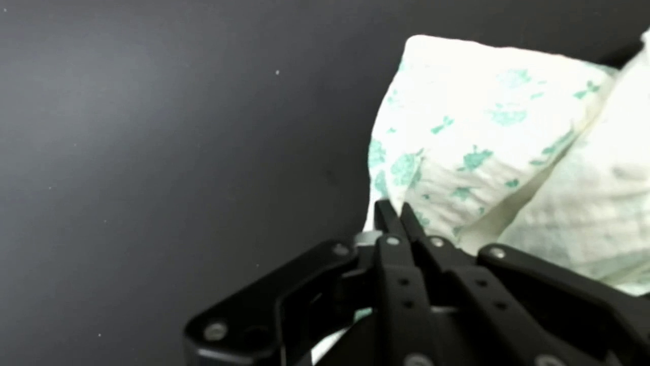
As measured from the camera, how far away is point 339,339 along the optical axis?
8.7cm

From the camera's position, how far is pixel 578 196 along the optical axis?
0.484 feet

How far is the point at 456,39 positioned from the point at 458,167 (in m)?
0.05

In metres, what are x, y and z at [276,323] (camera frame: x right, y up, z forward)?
(-0.012, -0.034, 0.090)

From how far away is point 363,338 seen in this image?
0.284ft

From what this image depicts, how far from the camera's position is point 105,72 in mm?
164

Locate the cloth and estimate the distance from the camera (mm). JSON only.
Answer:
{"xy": [482, 117], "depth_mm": 153}

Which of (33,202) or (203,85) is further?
(33,202)

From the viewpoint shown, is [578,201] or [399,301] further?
[578,201]

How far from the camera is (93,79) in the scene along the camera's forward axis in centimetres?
16.6

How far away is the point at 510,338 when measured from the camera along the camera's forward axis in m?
0.08

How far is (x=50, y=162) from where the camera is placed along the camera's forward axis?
0.18 m

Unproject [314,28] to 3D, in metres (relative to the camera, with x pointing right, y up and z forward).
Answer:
(-0.005, 0.065, 0.155)

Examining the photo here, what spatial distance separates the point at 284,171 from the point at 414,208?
6.3 cm

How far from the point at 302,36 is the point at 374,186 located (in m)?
0.07

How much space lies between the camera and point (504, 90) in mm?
151

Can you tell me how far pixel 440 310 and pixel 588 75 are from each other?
11.6 cm

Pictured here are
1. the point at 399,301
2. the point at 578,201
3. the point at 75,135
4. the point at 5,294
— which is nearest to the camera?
the point at 399,301
